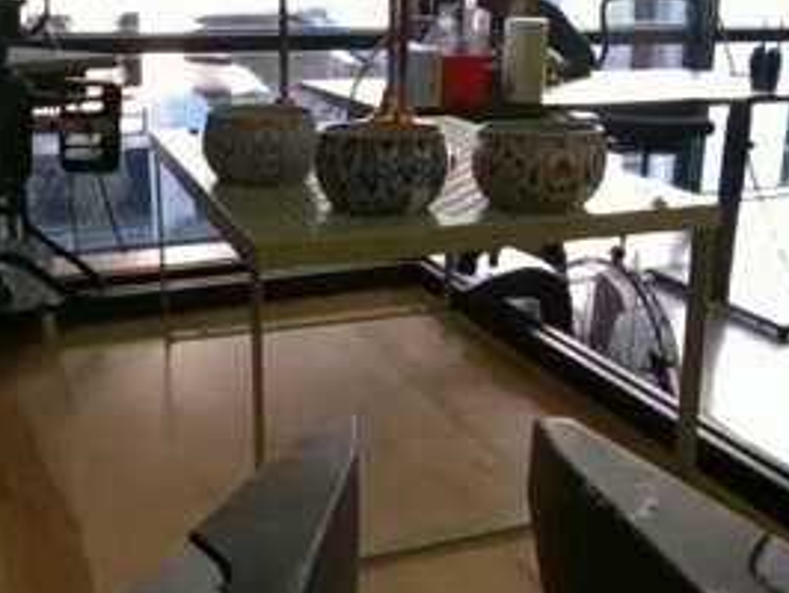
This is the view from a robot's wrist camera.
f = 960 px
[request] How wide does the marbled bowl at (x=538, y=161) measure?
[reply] Roughly 0.04m.
